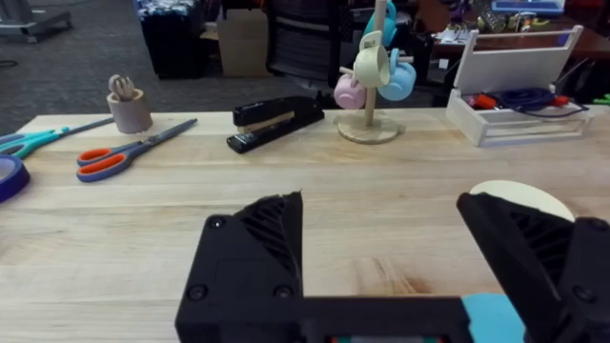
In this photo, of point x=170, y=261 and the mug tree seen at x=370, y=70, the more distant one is the mug tree seen at x=370, y=70.
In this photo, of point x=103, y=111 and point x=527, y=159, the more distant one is point x=103, y=111.
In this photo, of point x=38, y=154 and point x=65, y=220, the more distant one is point x=38, y=154.
